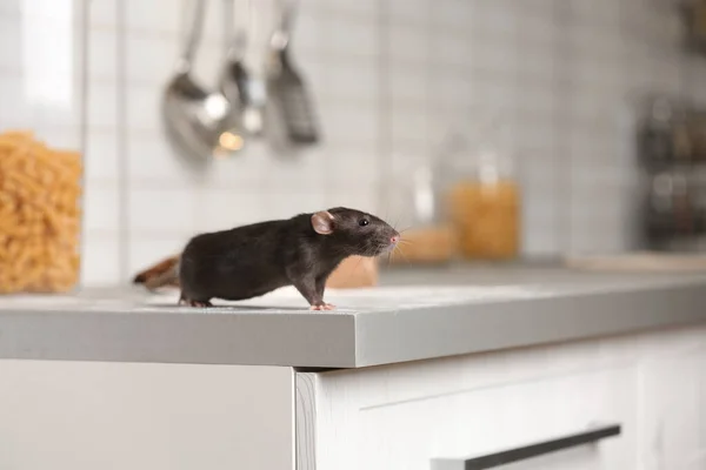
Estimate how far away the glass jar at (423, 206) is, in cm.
296.2
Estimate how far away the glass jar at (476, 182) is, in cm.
312.7
